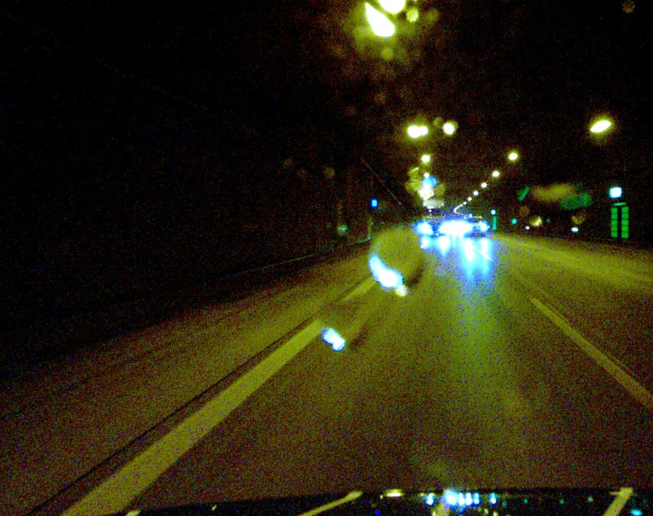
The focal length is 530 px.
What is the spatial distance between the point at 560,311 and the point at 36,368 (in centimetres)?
748

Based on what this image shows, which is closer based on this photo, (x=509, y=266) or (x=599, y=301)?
(x=599, y=301)

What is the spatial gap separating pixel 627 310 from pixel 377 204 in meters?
35.2

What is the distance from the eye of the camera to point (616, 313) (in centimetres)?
815

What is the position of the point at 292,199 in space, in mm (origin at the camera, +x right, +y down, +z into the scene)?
(-1174, -2181, 20163)

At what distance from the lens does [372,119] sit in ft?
58.5

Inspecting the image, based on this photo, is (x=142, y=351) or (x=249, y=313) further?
(x=249, y=313)

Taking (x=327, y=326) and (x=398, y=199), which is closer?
(x=327, y=326)

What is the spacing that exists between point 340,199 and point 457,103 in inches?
596

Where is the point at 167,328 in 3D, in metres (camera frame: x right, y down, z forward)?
(-2.54, 1.15, 9.70)

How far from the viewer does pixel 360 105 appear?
1562 centimetres

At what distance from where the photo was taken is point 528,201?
189 ft

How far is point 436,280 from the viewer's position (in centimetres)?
1415

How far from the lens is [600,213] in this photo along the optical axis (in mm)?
31307

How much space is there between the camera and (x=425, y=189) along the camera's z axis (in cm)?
6943

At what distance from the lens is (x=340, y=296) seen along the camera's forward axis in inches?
480

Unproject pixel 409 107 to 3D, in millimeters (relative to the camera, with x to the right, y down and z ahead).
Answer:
(2458, -4545, 15509)

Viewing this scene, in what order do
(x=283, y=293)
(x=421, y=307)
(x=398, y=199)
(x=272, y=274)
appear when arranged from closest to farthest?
(x=421, y=307)
(x=283, y=293)
(x=272, y=274)
(x=398, y=199)

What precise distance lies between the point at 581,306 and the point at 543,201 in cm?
4409

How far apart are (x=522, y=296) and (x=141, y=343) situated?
276 inches

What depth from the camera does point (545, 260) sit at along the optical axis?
1870 cm

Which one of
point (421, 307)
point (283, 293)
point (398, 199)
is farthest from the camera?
point (398, 199)

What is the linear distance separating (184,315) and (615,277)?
1028cm
